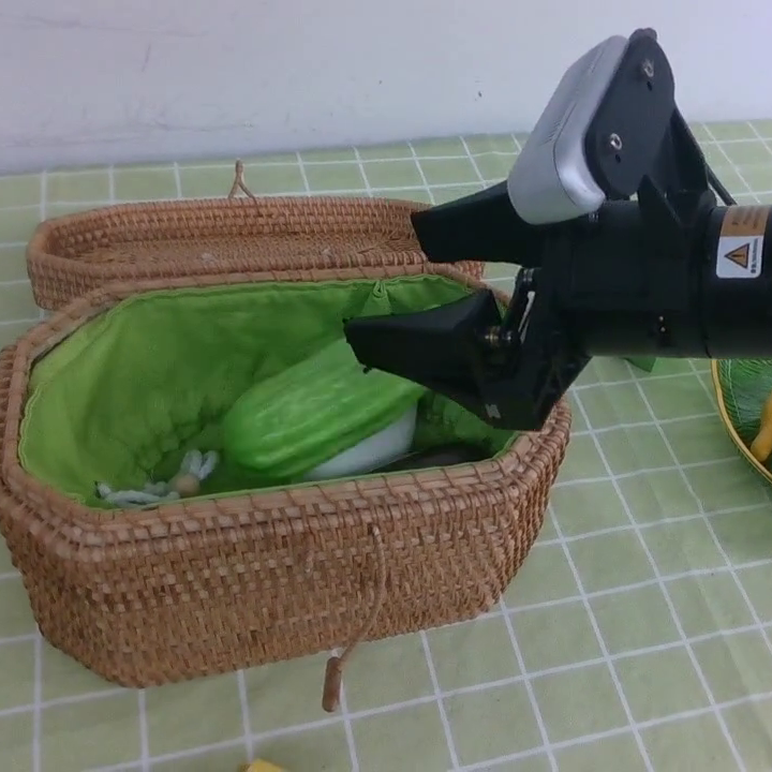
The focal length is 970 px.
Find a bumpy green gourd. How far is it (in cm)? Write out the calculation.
Position in the image: (323, 405)
Edge pixels: (291, 365), (340, 452)
Span in pixels = sqrt((340 - 291)^2 + (452 - 365)^2) = 100 px
Physical span: about 5.5 cm
Depth = focal length * physical span / span in pixels = 970 * 5.5 / 100 = 53.4 cm
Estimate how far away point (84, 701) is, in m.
0.467
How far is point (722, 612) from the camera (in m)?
0.566
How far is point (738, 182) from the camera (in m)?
0.891
